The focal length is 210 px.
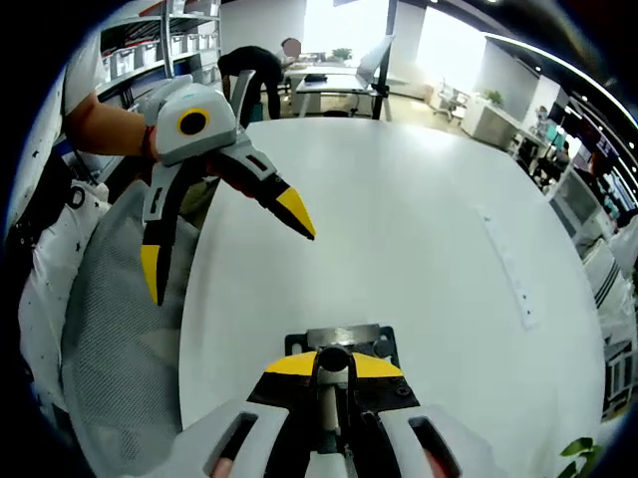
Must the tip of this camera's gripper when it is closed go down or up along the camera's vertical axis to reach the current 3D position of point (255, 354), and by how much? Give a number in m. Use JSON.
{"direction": "down", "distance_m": 0.065}

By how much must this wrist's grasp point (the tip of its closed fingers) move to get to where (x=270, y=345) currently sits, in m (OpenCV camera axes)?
(-0.077, 0.054, 0.116)

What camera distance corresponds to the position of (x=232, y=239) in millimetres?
325

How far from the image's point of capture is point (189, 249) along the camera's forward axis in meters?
0.32

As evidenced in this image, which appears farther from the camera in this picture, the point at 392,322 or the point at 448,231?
the point at 448,231

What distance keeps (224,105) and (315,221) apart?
0.24 m

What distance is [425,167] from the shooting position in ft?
1.57

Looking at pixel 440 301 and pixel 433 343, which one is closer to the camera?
pixel 433 343

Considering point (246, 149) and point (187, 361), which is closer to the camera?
point (246, 149)

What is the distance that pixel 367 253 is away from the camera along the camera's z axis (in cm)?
32.4

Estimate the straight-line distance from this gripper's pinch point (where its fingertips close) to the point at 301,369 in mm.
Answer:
46

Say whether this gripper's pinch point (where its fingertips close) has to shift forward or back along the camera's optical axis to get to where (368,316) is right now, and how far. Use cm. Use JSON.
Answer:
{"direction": "forward", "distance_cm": 14.4}

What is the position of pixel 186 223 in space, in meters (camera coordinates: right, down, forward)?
(-0.254, -0.053, 0.317)

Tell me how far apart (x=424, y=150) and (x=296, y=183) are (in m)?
0.41

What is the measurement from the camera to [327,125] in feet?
1.89

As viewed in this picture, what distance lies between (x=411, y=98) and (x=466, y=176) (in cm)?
430.2

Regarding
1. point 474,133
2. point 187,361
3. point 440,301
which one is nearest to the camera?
point 187,361

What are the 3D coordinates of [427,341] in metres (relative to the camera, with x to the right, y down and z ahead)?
(0.135, 0.121, 0.250)

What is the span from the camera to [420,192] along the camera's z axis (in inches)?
16.40

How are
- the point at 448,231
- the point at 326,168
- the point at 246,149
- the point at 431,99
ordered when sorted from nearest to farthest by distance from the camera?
the point at 246,149, the point at 448,231, the point at 326,168, the point at 431,99

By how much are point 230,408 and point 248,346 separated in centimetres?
21.4

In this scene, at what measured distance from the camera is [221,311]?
25.9cm

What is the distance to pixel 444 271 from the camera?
12.29 inches

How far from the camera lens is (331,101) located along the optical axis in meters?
2.77

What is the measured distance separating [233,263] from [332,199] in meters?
0.21

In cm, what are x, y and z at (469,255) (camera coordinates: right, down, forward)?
(26.1, 0.5, 33.3)

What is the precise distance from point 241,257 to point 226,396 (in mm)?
205
